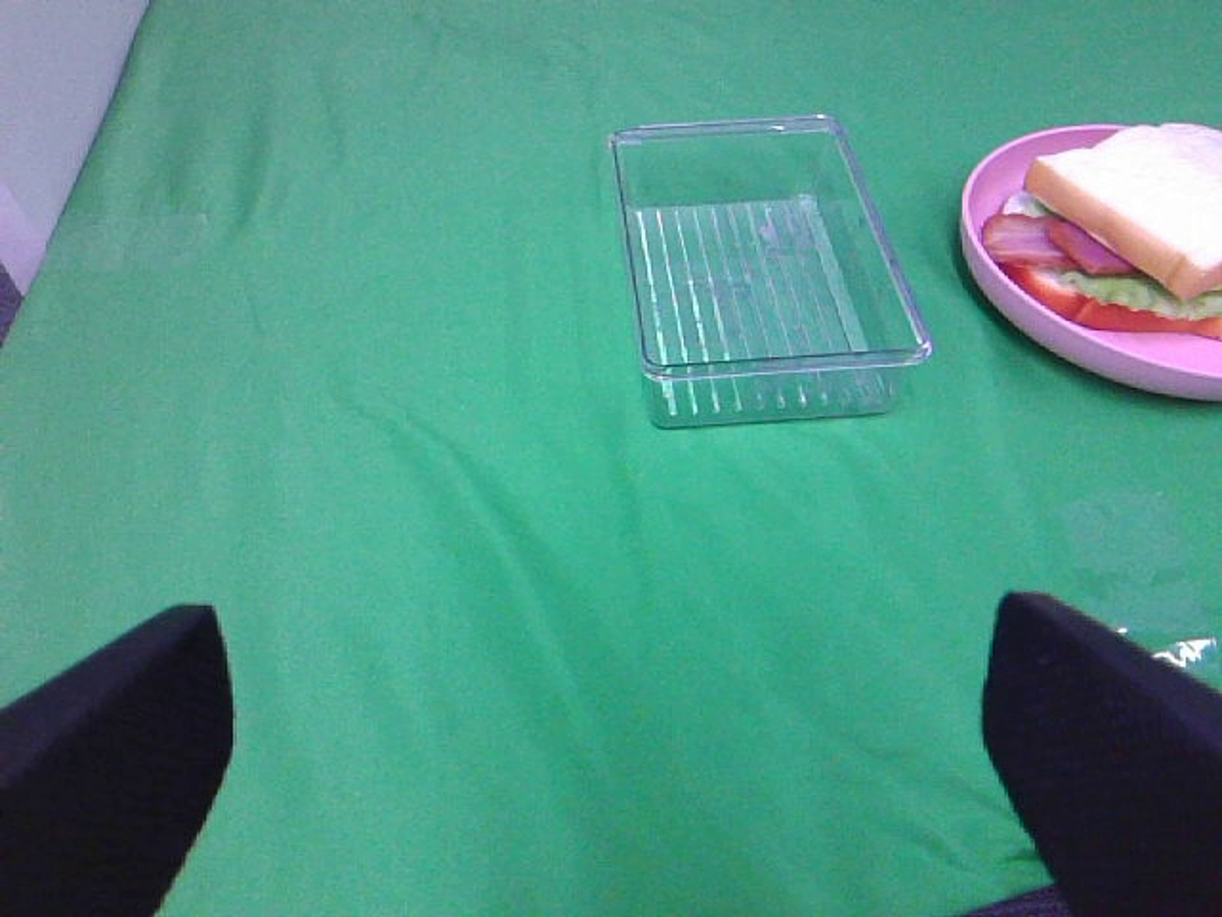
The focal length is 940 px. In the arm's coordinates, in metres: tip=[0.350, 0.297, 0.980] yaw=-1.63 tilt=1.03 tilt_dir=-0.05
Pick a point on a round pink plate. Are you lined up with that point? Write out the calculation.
Round pink plate: at (1169, 363)
Spot straight below the gripper: below the image
Gap right in the image ≈ 0.271 m
Gap up in the image ≈ 0.247 m
Image right, in the arm's axes = (cos(yaw), sin(yaw)) = (cos(-1.63), sin(-1.63)) = (-0.059, -0.998)
Image up, in the arm's axes = (-sin(yaw), cos(yaw)) = (0.998, -0.059)
Move = gap right × image right + gap up × image up = 0.271 × (-0.059, -0.998) + 0.247 × (0.998, -0.059) = (0.231, -0.285) m
New position = tip + move = (0.350, 0.297) + (0.231, -0.285) = (0.581, 0.012) m
Distance to move = √(0.231² + (-0.285)²) = 0.367 m
Lined up (within 0.02 m)? 0.367 ≥ 0.02, so no
